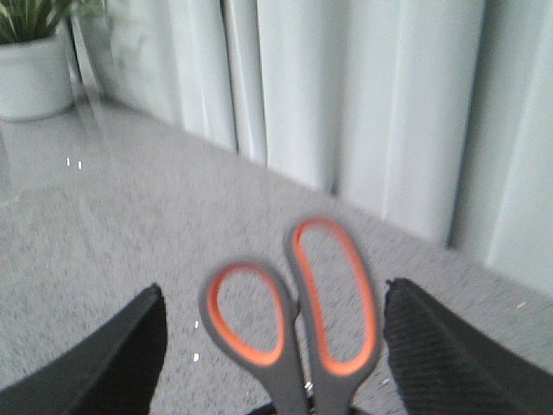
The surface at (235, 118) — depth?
Approximately 0.633 metres.
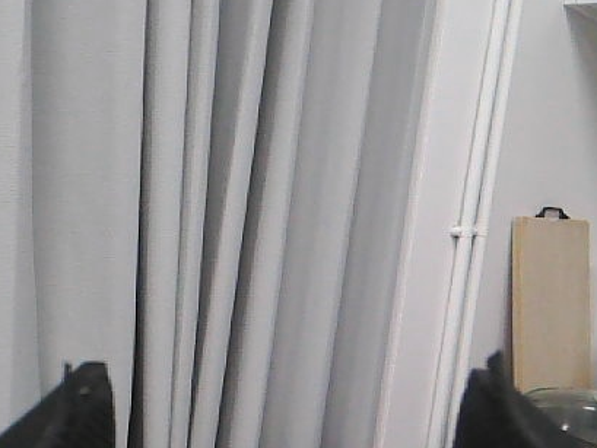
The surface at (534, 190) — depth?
Approximately 1.300 metres.
